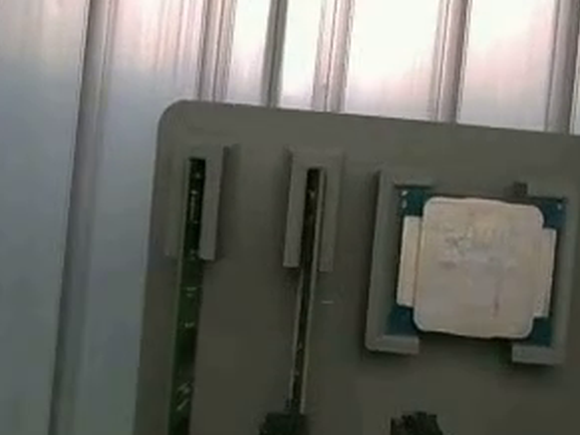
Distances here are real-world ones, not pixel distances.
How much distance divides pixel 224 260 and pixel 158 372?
0.043 metres

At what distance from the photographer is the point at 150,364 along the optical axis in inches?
10.39

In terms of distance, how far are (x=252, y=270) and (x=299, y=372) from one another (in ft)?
0.119

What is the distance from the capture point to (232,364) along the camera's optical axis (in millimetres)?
261

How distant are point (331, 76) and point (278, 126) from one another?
0.086 feet

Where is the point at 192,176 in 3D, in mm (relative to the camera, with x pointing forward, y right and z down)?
(236, -29, -12)

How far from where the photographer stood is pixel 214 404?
0.859ft

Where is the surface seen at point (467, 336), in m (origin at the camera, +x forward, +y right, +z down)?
(0.261, 0.059, 0.039)

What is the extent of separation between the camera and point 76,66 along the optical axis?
0.263 m

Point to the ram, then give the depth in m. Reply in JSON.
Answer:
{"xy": [299, 296], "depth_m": 0.249}

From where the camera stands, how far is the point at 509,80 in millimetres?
265

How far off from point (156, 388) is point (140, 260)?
0.043 m

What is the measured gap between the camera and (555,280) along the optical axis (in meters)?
0.251

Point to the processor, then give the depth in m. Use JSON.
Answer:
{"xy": [473, 266], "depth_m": 0.248}

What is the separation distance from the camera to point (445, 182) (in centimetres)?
25.9

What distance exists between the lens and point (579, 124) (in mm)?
265
